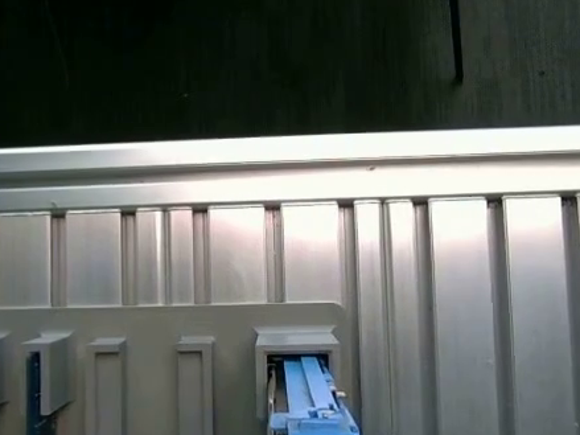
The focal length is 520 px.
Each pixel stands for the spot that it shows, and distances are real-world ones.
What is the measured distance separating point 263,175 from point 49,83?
1005mm

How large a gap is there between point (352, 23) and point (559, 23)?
43.8 cm

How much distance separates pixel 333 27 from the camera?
3.678ft

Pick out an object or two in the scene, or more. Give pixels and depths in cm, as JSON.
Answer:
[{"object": "ribbed aluminium worktop", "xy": [498, 324], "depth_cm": 28.3}, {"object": "grey plastic slot holder", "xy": [296, 344], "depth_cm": 23.8}]

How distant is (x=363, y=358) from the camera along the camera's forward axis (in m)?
0.279

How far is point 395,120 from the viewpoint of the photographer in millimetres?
1111

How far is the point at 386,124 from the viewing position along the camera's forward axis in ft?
3.642

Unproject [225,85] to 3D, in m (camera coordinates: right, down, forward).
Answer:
(-0.139, -0.281, 1.110)

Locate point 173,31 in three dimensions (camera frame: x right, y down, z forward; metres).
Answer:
(-0.251, -0.402, 1.116)

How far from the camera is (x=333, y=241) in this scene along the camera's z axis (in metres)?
0.282

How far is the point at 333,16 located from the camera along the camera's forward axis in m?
1.123

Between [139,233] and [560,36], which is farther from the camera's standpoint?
[560,36]

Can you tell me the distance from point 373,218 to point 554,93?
1.013 metres

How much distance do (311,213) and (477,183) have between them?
3.58 inches

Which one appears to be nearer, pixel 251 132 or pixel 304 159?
pixel 304 159

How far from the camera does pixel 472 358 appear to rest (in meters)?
0.282

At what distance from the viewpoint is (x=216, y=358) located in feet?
0.877
